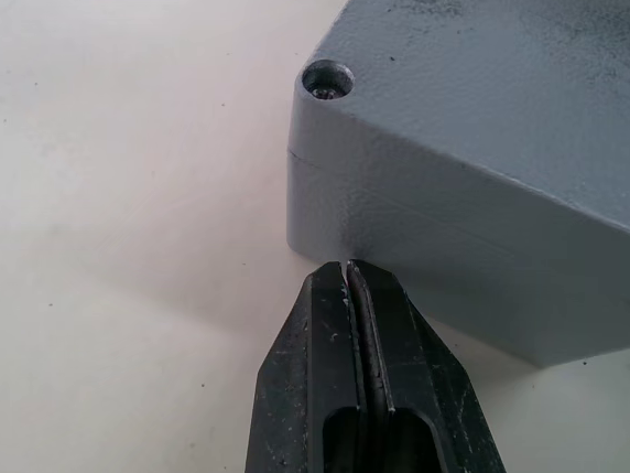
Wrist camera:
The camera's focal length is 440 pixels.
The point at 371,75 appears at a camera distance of 6.5 cm.
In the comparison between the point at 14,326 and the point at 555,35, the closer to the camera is the point at 555,35.
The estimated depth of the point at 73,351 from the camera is 9.7 cm.
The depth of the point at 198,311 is 10.3 cm.
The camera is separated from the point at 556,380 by 10.7 cm.
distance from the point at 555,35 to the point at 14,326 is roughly 12.9 cm
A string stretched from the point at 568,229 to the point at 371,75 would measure 3.6 cm.
